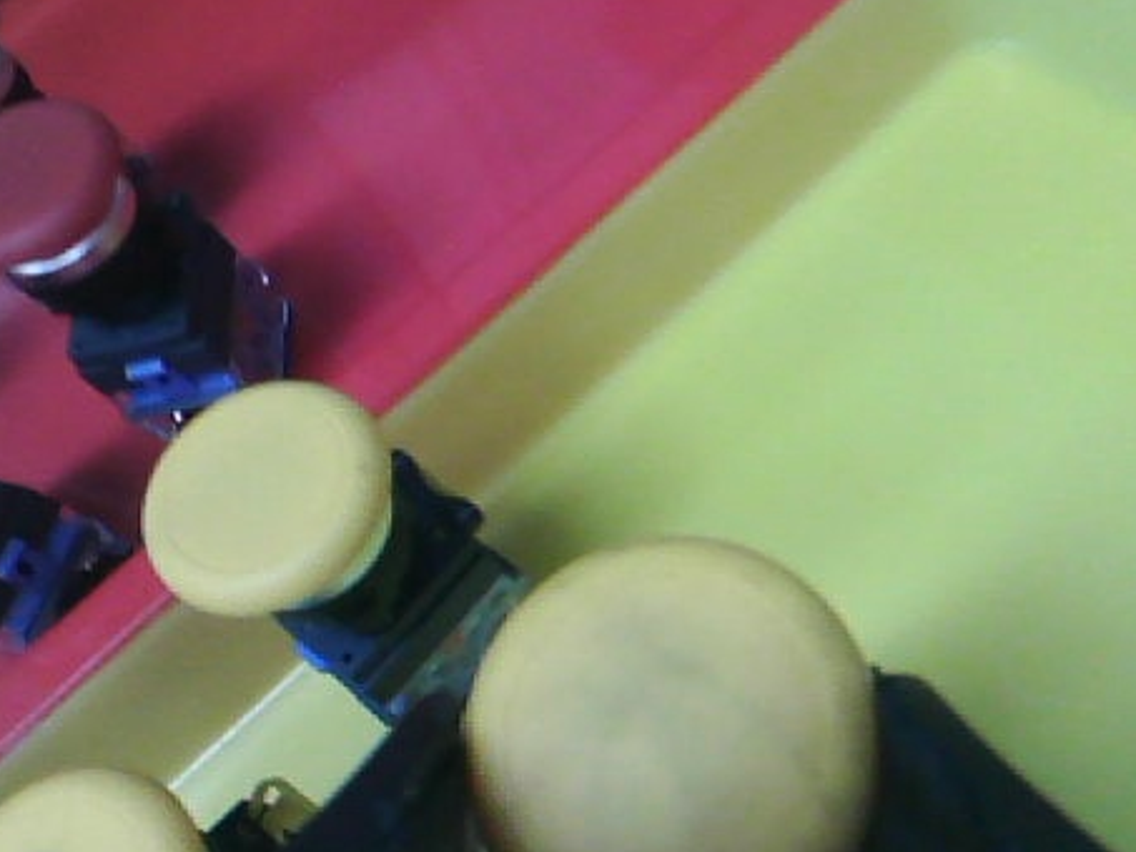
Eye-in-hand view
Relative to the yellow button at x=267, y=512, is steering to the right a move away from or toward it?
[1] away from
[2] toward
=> [1]
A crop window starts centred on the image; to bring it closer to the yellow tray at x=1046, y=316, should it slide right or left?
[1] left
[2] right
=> [2]
